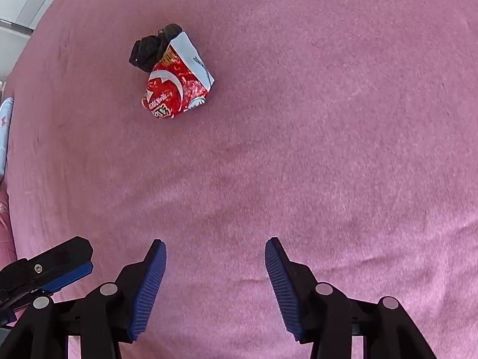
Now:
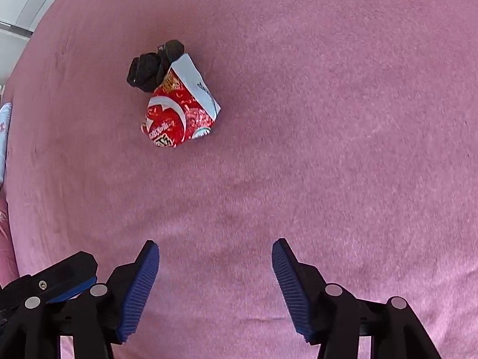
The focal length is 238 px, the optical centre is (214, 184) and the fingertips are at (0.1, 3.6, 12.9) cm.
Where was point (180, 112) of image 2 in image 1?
[177, 83]
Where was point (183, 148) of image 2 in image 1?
[180, 118]
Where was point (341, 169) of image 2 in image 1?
[325, 128]
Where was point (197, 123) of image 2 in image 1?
[193, 94]
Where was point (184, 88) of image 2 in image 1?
[181, 62]
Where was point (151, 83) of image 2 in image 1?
[151, 62]
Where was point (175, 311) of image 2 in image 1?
[171, 278]
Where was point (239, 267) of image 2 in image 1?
[232, 226]
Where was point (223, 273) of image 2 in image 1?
[217, 234]
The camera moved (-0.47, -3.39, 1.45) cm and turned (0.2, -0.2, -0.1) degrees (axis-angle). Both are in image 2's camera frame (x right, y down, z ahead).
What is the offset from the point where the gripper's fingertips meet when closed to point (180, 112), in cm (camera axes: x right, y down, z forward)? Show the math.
In image 1: (177, 83)
Lens distortion: too large to triangulate
Depth by eye ~ 20.0 cm
Right of the camera ~ -3.0 cm
Down from the camera ~ -6.3 cm
From the fingertips = (right, down, depth) - fingertips = (-3.0, -6.3, 20.0) - (0.1, 3.6, 12.9) = (-3.1, -9.9, 7.1) cm
Between the fingers? no
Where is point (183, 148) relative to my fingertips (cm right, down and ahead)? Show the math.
In image 1: (180, 118)
Lens distortion: small
With the camera's turn undone = (180, 118) rotated by (-0.2, 0.2, 0.1) degrees = (181, 119)
Parallax in y = 119 - 148 = -29 px
Pixels from centre = 119 - 184 = -65 px
Depth = (focal length * move down - pixels from centre * move ahead) / parallax = (238 * (-3.39) - (-65) * 1.45) / (-29) = (-806.82 - (-94.25)) / (-29) = -712.57 / (-29) = 24.6 cm
Right of the camera = (x - centre x) * depth / focal length = (183 - 214) * 24.6 / 238 = -3.2 cm
Down from the camera = (y - centre y) * depth / focal length = (148 - 184) * 24.6 / 238 = -3.7 cm
From the fingertips = (right, down, depth) - fingertips = (-3.2, -3.7, 24.6) - (0.1, 3.6, 12.9) = (-3.3, -7.3, 11.7) cm
Between the fingers? no
